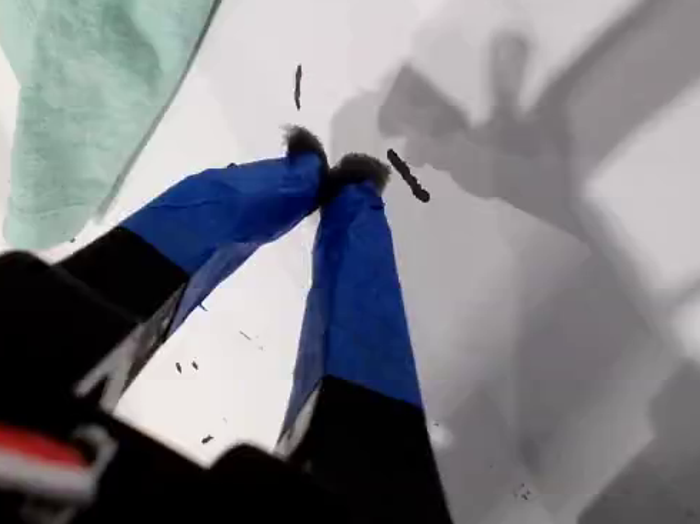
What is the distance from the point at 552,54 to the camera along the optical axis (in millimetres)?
133

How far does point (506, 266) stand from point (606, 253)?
21 mm

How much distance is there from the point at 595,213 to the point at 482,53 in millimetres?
39

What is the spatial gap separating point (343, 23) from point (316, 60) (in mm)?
12

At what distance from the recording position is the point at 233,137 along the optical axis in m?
0.189

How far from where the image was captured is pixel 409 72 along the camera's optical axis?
0.151 m

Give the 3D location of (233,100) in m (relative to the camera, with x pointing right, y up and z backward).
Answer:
(-0.031, 0.043, -0.184)

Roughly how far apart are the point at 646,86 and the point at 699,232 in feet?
0.092

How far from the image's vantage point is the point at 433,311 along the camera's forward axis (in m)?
0.169

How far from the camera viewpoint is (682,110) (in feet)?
0.408

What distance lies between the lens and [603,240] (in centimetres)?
14.0

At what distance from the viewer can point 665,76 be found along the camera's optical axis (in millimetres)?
124

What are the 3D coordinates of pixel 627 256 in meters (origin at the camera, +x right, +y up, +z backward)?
(0.054, 0.001, -0.139)

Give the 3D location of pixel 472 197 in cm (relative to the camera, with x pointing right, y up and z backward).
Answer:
(2.6, 1.4, -15.3)

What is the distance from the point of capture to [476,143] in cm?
14.8

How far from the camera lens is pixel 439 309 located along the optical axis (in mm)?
168
